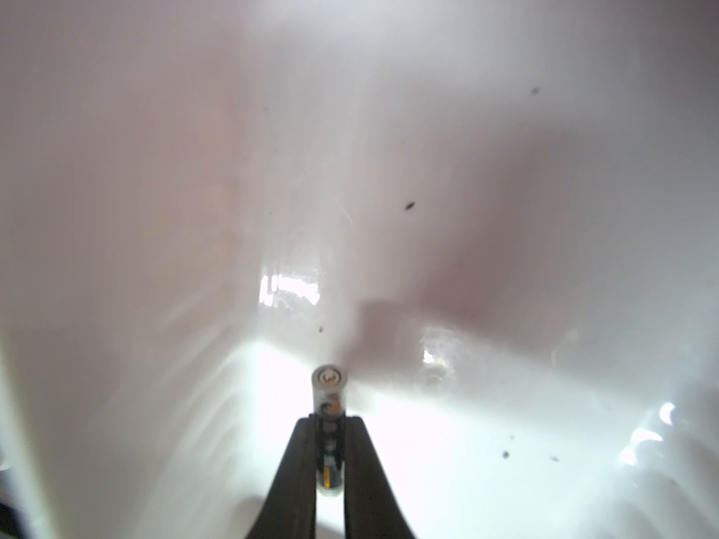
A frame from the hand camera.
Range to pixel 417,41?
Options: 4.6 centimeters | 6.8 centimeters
6.8 centimeters

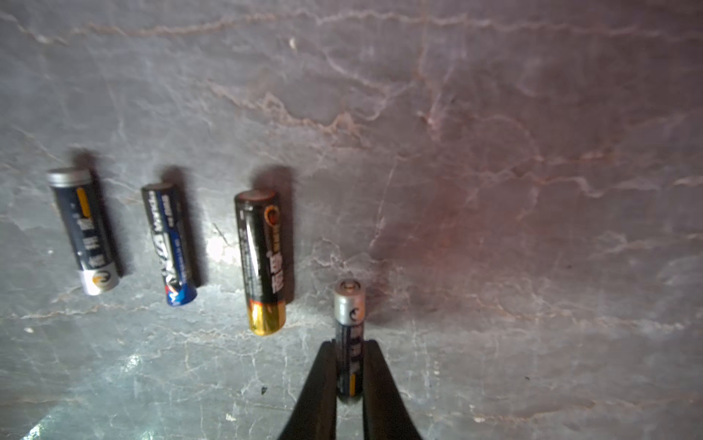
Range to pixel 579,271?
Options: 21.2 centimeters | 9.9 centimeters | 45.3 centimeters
9.9 centimeters

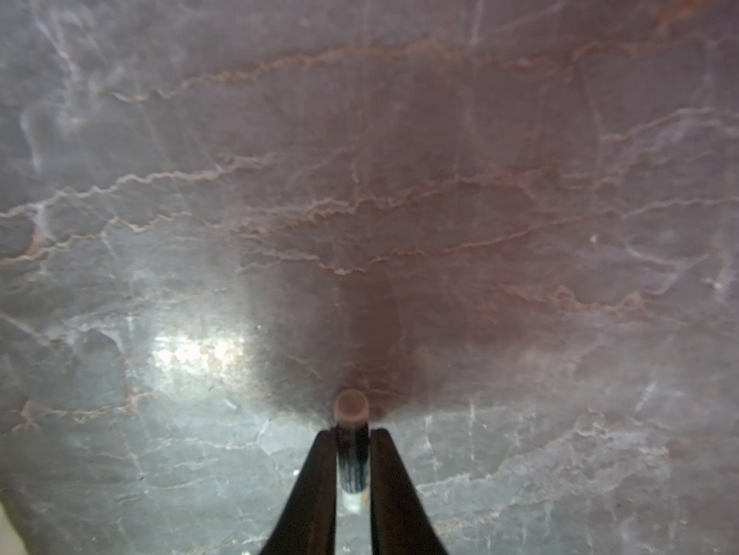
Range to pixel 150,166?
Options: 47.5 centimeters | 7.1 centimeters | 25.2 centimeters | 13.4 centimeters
7.1 centimeters

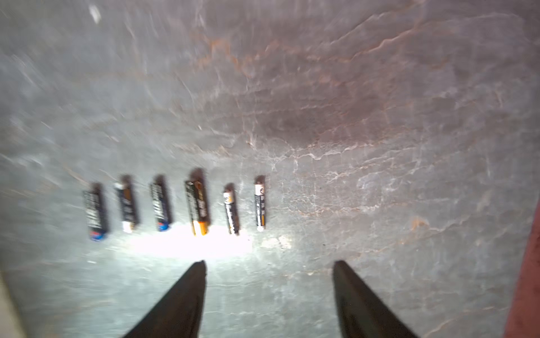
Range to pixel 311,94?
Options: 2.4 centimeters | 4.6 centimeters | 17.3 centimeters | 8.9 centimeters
17.3 centimeters

